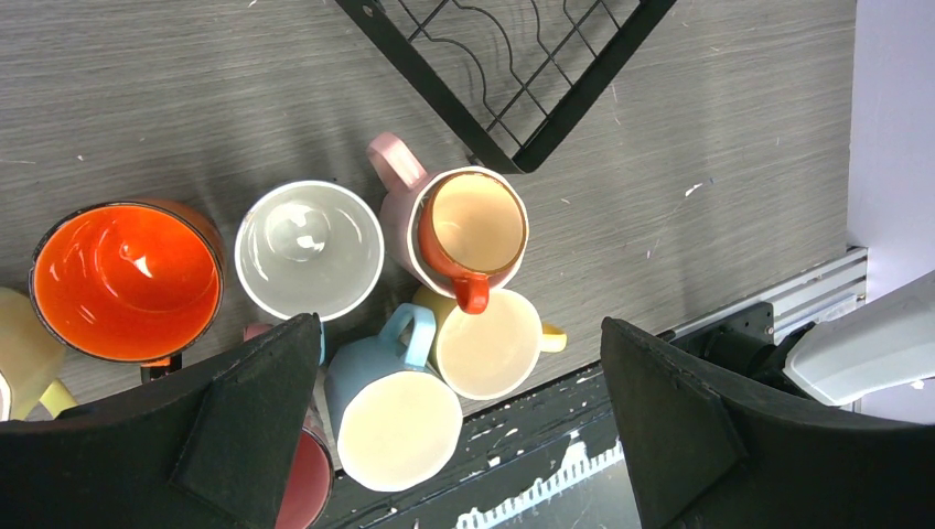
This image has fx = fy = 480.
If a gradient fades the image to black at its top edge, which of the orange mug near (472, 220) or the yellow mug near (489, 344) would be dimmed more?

the orange mug

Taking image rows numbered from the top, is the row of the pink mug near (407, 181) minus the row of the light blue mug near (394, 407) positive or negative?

negative

